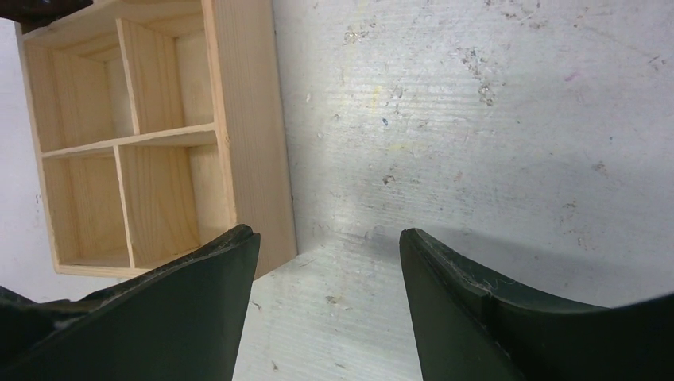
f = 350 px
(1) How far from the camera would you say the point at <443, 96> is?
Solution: ~174 mm.
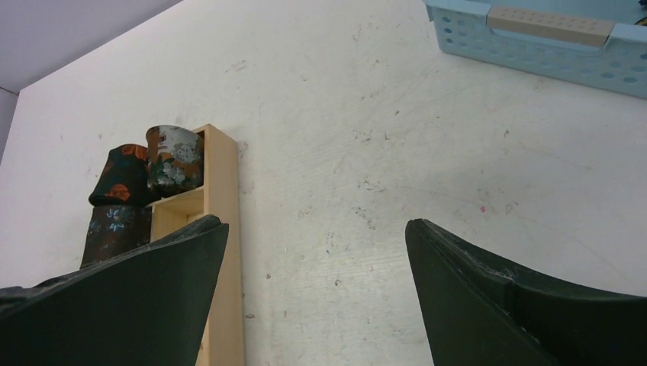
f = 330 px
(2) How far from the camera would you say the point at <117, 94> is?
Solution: ~583 mm.
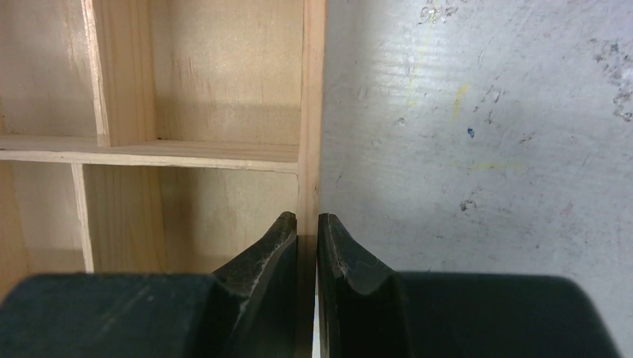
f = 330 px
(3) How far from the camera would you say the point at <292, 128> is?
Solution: ~156 mm.
